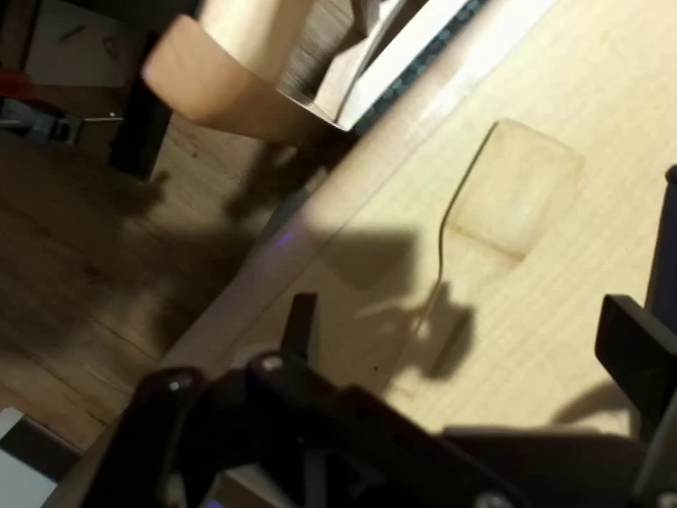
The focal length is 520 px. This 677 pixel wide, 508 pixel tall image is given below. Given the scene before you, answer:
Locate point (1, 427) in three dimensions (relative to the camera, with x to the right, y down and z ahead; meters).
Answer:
(-0.750, 0.389, 1.189)

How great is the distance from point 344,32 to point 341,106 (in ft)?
2.02

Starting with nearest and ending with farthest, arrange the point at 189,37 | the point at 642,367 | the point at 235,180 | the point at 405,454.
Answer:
the point at 405,454
the point at 642,367
the point at 189,37
the point at 235,180

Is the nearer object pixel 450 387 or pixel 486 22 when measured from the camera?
pixel 486 22

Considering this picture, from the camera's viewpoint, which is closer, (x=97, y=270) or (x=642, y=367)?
(x=642, y=367)

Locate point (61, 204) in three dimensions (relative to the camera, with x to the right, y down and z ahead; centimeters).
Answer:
(-57.3, -10.3, 110.2)

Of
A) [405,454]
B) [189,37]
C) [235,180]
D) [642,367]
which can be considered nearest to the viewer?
[405,454]

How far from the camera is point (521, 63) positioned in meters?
0.30

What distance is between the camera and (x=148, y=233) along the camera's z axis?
1131 millimetres

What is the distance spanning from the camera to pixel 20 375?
120.6 centimetres

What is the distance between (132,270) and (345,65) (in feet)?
2.68

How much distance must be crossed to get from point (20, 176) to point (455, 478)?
47.95 inches

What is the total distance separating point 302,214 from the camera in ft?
1.06

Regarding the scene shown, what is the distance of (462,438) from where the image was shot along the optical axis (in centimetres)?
9.5

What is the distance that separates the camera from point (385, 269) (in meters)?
0.33

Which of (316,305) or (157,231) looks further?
(157,231)

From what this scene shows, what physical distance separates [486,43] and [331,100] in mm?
239

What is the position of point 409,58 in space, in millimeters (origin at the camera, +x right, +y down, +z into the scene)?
(89, -244, 646)

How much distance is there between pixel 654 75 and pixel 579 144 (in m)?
0.06

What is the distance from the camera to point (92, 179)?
1.09 meters

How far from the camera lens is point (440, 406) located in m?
0.36

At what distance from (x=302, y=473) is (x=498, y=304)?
0.862ft

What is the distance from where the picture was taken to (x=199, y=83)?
0.661ft
